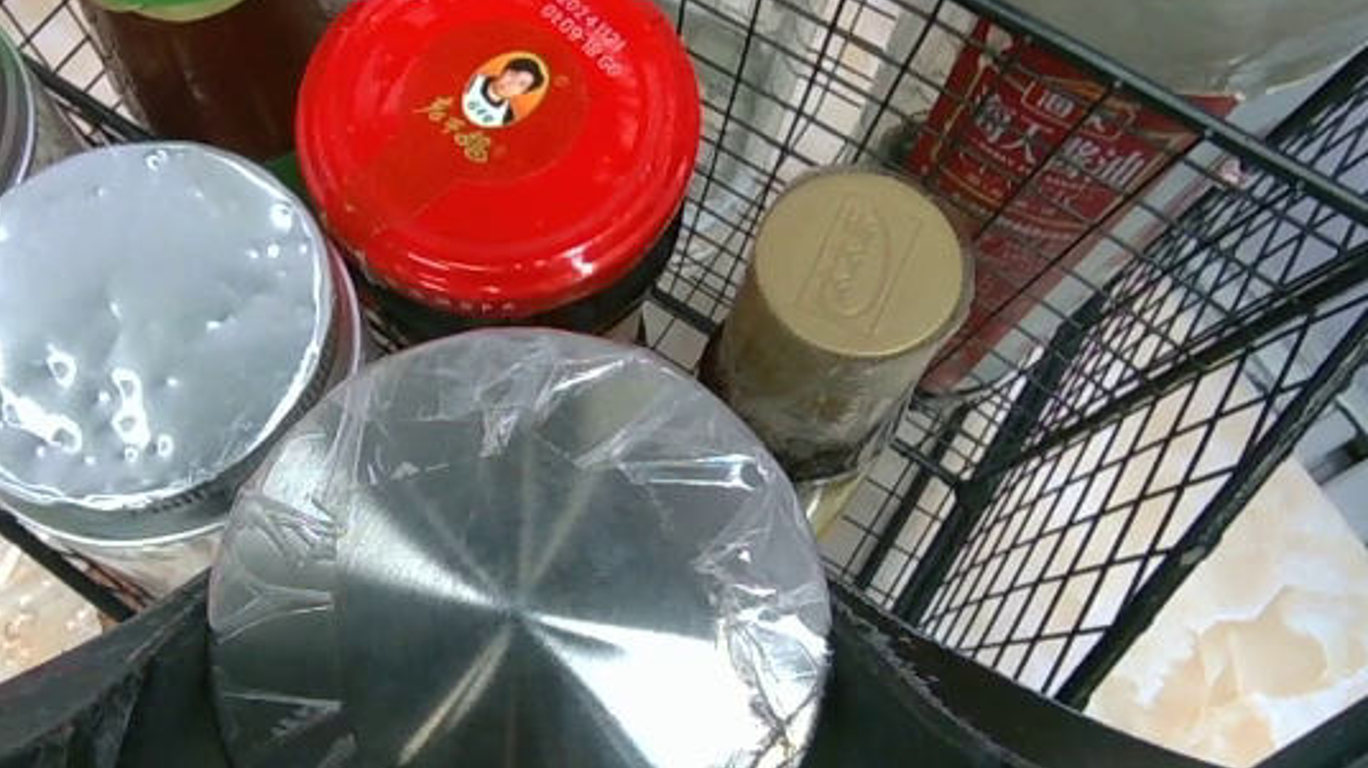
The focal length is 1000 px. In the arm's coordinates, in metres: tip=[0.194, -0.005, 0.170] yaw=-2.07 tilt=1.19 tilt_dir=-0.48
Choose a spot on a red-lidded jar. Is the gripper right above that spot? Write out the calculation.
Red-lidded jar: pixel (496, 116)
Spot straight below the gripper: (526, 564)
Error right in the image ~ -0.005 m
Error up in the image ~ 0.069 m
Image right, in the arm's axes = (cos(yaw), sin(yaw)) = (cos(-2.07), sin(-2.07)) = (-0.479, -0.878)
Image up, in the arm's axes = (-sin(yaw), cos(yaw)) = (0.878, -0.479)
Move = error right * image right + error up * image up = -0.005 * (-0.479, -0.878) + 0.069 * (0.878, -0.479) = (0.063, -0.029) m
Goal = tip + move = (0.194, -0.005) + (0.063, -0.029) = (0.257, -0.034) m
Length of the move = sqrt(0.063**2 + (-0.029)**2) = 0.069 m
Lined up (within 0.02 m)? 0.069 >= 0.02, so no
